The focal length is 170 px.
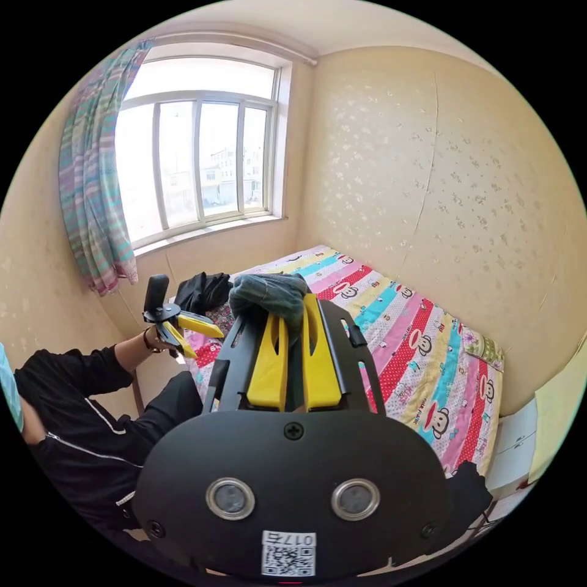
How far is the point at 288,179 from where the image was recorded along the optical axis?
1532mm

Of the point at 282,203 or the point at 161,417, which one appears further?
the point at 282,203

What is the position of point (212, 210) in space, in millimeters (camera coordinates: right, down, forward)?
(-799, -876, 1448)

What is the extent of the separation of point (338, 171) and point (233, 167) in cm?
100.7

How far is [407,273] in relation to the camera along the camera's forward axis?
4.132 ft

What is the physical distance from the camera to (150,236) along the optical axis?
113.1 centimetres

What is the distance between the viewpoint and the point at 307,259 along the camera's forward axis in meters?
1.56

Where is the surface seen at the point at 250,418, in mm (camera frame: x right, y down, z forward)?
(-14, 39, 47)

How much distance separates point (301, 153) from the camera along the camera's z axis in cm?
142.5

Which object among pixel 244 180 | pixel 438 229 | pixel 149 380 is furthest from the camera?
pixel 244 180

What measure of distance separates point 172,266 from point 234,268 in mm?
615

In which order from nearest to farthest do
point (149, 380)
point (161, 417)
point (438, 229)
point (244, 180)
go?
point (161, 417), point (438, 229), point (149, 380), point (244, 180)

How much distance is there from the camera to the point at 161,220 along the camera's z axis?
3.780 ft

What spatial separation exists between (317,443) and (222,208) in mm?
1894

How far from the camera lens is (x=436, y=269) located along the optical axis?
3.456 feet

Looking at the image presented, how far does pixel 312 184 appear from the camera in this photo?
5.207 ft

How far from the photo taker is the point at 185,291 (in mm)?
913

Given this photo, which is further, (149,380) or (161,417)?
(149,380)

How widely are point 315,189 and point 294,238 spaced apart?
2.077ft

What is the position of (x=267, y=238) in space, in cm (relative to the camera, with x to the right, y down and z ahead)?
(-28.0, -64.6, 175.7)

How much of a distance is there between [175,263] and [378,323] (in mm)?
1632

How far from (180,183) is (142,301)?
1104 mm

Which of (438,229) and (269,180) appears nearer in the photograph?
(438,229)
